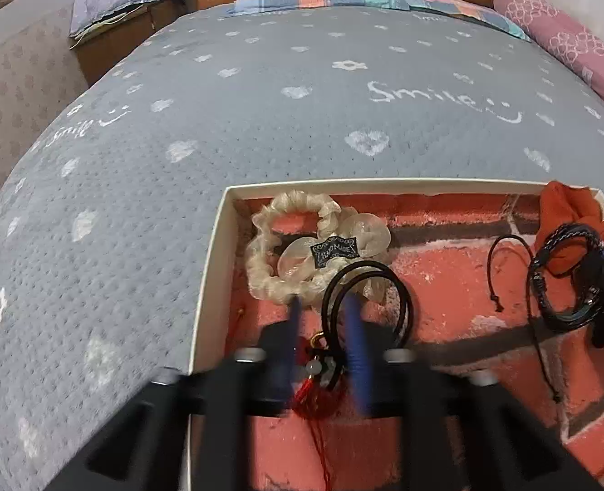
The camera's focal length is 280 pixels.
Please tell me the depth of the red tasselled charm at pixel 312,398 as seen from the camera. The red tasselled charm at pixel 312,398 appears at a camera distance of 12.6 centimeters.
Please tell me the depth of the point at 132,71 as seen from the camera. The point at 132,71 appears at a camera distance of 49.3 centimeters.
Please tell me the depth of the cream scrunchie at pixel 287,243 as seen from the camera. The cream scrunchie at pixel 287,243 appears at a camera distance of 16.5 centimeters.
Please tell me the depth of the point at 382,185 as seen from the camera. The point at 382,185 appears at a camera distance of 16.5 centimeters.
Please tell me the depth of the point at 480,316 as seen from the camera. The point at 480,316 appears at a camera distance of 14.0 centimeters.
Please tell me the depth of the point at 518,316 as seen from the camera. The point at 518,316 appears at a camera distance of 13.5 centimeters.
